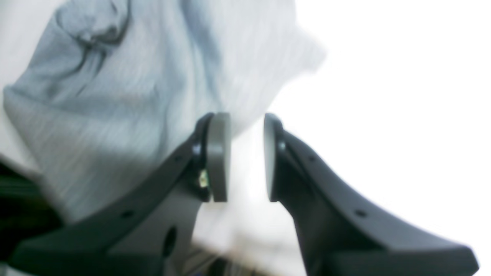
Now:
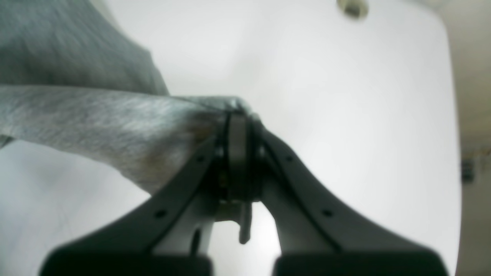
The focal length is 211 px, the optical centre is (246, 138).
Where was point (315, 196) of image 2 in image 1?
on the gripper
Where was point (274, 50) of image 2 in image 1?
out of view
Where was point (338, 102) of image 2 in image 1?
out of view
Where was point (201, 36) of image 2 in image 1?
out of view
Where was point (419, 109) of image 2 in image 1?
out of view
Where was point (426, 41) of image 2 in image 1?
out of view
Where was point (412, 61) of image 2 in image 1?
out of view
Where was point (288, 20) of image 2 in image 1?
out of view
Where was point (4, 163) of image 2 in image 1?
out of view
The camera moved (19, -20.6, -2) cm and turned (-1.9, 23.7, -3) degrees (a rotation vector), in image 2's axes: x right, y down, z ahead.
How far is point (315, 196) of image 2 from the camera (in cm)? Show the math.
In image 1: it moves with the camera, so can't triangulate
Estimated depth ≈ 6.5 cm
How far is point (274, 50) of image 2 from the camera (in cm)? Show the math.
In image 1: out of view, so can't triangulate
Estimated depth ≈ 32.6 cm
